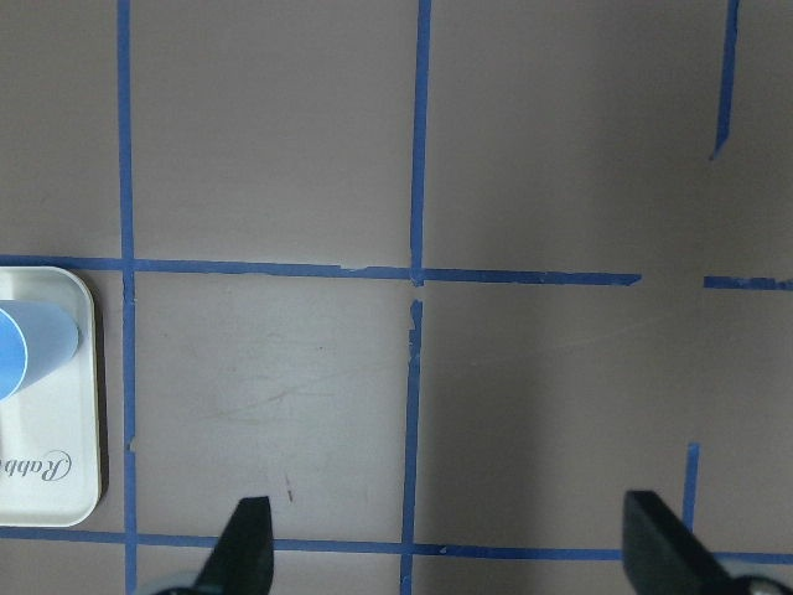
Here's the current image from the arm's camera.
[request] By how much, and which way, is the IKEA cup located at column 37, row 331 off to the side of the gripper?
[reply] 11.0 in to the left
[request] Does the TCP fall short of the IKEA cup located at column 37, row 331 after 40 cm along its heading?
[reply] nope
